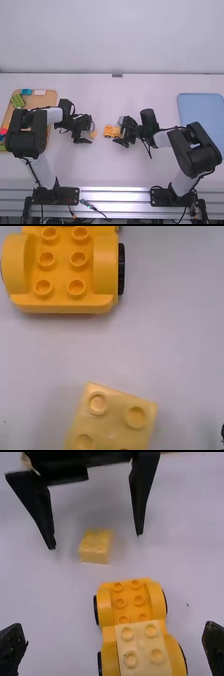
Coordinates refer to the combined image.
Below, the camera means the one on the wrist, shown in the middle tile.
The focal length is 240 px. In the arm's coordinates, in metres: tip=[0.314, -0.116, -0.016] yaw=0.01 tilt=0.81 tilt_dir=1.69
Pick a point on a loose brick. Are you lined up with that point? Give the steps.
Loose brick: pixel (110, 439)
Spot straight below the gripper: (105, 427)
Offset right in the image ≈ 0.002 m
Offset up in the image ≈ -0.005 m
Image right, in the arm's axes = (cos(yaw), sin(yaw)) = (cos(0.01), sin(0.01)) = (1.000, 0.010)
Image up, in the arm's axes = (-sin(yaw), cos(yaw)) = (-0.010, 1.000)
Move = offset right × image right + offset up × image up = 0.002 × (1.000, 0.010) + (-0.005) × (-0.010, 1.000) = (0.002, -0.005) m
Goal = tip + move = (0.314, -0.116) + (0.002, -0.005) = (0.316, -0.121) m
Distance to move = √(0.002² + (-0.005)²) = 0.005 m
Lined up (within 0.02 m)? 0.005 < 0.02, so yes
